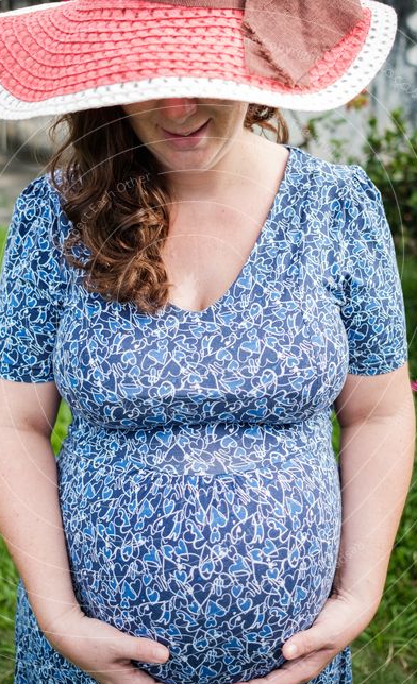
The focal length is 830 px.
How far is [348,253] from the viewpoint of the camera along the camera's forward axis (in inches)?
44.3

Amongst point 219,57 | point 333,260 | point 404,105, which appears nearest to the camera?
point 219,57

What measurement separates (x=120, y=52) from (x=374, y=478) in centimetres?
69

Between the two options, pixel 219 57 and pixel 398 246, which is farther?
pixel 398 246

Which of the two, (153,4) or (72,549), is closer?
(153,4)

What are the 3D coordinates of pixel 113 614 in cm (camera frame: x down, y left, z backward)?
(36, 13, -111)

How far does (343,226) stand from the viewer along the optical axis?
44.4 inches

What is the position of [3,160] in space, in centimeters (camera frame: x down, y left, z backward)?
(-109, 122, -493)

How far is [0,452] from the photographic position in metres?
1.19

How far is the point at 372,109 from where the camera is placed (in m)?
3.39

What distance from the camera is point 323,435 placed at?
120 cm

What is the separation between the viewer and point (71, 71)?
0.99 metres

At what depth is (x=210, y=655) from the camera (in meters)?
1.09

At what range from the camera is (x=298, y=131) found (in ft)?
10.3

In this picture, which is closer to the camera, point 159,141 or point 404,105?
point 159,141

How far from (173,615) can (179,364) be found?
1.07 feet

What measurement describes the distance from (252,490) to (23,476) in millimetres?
338

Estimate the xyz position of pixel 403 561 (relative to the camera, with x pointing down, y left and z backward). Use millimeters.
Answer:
(580, -515, -2222)

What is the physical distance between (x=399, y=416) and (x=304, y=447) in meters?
0.18

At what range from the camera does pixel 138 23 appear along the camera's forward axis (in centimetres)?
97

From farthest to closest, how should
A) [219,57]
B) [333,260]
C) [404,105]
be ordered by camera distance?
[404,105] → [333,260] → [219,57]

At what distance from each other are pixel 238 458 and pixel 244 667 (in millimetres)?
284

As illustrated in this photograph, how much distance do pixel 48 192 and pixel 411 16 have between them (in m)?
2.55
